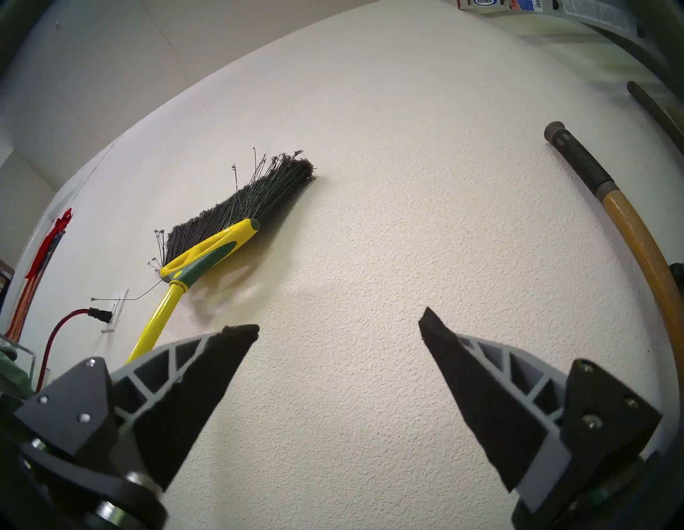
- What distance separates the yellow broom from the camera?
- 0.482m
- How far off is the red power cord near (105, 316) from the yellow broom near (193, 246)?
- 0.349m
